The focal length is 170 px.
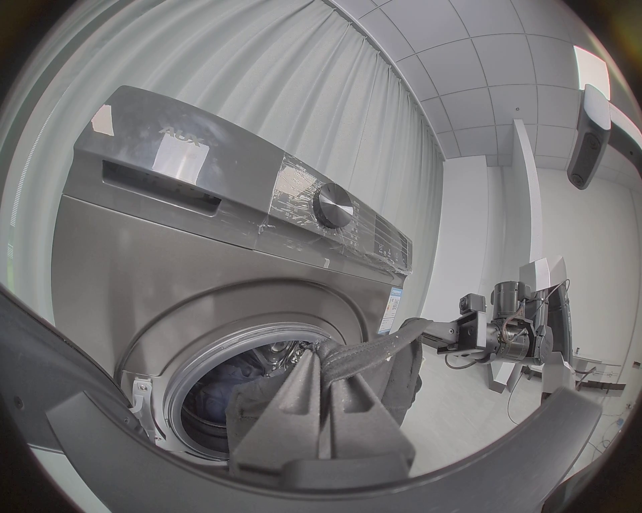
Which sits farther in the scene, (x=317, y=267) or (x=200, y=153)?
(x=317, y=267)

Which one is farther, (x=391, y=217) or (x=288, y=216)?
(x=391, y=217)

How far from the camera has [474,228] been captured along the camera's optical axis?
6.030 ft

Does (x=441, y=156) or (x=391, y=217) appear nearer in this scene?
(x=391, y=217)

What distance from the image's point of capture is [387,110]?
3.850ft

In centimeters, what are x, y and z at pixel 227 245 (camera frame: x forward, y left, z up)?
(15.5, 9.0, 1.0)

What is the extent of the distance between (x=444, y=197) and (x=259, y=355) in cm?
291.7

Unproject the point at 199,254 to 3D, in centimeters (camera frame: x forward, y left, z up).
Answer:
(14.1, 11.2, 0.2)

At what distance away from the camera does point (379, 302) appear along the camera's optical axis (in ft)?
1.11

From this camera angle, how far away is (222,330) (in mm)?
172

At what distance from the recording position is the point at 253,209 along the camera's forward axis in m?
0.16

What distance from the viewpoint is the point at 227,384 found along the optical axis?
1.165 feet

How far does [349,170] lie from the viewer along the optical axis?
3.186 feet

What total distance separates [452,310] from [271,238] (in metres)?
2.55

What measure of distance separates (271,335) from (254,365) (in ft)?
1.46

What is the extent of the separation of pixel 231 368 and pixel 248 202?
1.748 feet

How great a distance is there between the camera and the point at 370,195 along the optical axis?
3.707 ft

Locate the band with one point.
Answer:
[367, 346]
